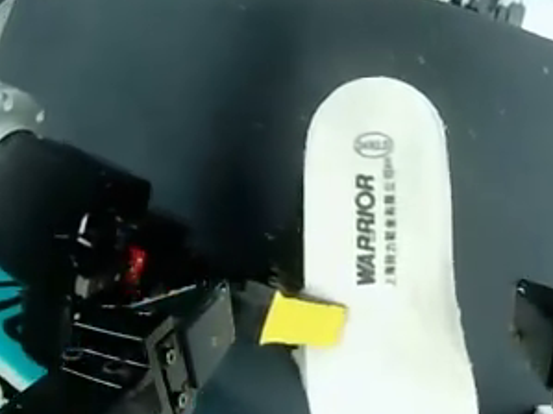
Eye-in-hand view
### What's nearer the camera in this picture, point [531, 4] or point [402, 396]?
Point [402, 396]

### Does point [431, 126] appear deeper in the image than point [320, 12]?
No

### How far is the insole at [389, 291] from where the picture was taken, in centimeters?
16.9 cm

### Can you tell how far point [182, 405] is from the camera, in centimeters?
8.4 cm

### distance camera point [503, 304]
(in centimeters)
31.1 cm

